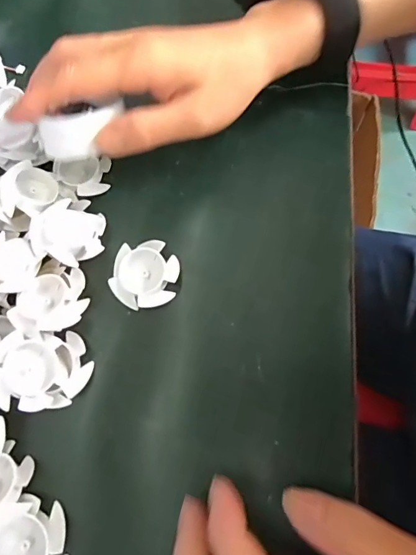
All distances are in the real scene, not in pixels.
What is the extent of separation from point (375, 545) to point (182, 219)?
179mm

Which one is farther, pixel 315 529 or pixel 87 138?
pixel 87 138

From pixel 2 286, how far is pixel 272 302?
0.510ft

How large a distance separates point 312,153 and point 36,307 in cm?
19.9

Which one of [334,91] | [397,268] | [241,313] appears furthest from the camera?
[397,268]

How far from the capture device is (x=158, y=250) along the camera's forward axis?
27.0cm

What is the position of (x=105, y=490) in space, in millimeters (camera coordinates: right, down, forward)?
(-55, 109, 256)

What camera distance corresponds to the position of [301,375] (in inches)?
10.41

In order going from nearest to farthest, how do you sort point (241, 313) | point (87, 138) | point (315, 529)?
point (315, 529) < point (87, 138) < point (241, 313)

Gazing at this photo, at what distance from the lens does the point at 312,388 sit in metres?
0.262

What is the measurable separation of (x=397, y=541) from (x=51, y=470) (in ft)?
0.547

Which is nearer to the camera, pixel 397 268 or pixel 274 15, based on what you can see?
pixel 274 15

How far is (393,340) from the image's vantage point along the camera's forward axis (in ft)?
1.444

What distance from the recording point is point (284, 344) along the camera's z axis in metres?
0.270

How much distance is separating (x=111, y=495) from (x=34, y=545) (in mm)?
42

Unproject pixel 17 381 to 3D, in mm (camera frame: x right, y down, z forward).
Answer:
(-101, 54, 243)

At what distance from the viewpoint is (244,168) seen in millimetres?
293

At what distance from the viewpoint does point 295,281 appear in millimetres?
280

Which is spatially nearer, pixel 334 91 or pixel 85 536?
pixel 85 536

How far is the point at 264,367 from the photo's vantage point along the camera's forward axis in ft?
0.868

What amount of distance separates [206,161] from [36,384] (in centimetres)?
16.8

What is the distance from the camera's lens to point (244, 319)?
0.272 metres

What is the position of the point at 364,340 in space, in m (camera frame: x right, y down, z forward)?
(0.142, 0.054, 0.446)
